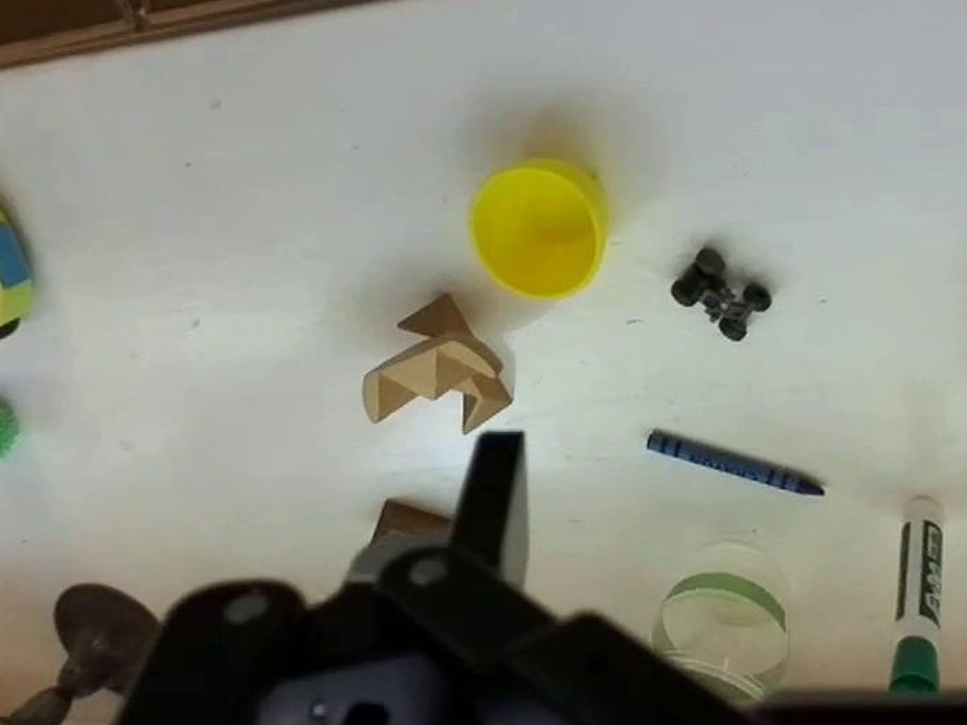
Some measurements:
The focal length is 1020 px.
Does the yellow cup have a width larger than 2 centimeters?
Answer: Yes.
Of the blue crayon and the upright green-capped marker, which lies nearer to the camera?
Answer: upright green-capped marker
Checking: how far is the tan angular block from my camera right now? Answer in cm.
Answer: 46.5
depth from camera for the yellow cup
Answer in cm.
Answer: 43.7
